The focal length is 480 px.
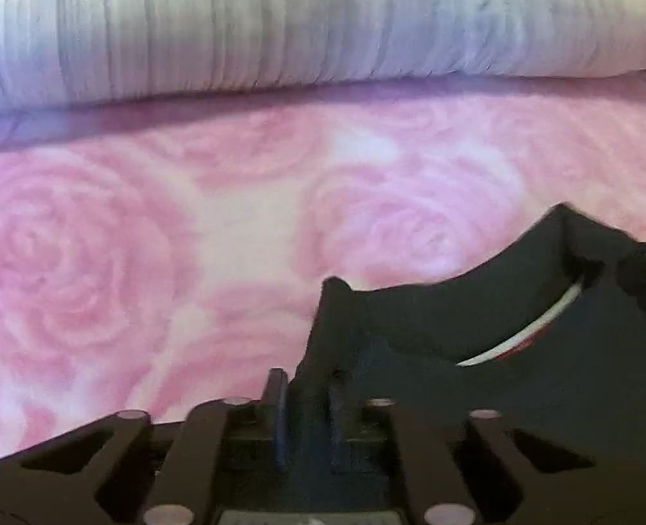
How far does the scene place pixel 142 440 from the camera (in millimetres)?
80

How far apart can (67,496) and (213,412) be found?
38mm

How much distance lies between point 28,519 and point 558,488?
77 millimetres

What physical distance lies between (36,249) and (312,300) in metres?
0.104

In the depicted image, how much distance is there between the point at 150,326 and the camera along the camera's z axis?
14.9cm

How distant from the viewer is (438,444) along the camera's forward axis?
0.079 meters

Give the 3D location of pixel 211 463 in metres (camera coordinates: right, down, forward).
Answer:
(-0.018, 0.033, 0.072)

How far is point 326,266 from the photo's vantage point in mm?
179

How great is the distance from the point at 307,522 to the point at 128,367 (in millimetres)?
100

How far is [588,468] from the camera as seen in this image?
6.4 cm

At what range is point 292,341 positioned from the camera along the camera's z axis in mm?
158

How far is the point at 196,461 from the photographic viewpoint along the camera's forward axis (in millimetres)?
72

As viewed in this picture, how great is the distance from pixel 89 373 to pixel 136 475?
0.243ft

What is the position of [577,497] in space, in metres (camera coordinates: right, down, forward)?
(0.038, 0.034, 0.057)

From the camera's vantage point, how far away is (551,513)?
5.5 cm

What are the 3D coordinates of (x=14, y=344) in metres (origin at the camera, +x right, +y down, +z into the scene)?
(-0.101, 0.026, 0.133)

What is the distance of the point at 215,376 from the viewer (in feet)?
0.473
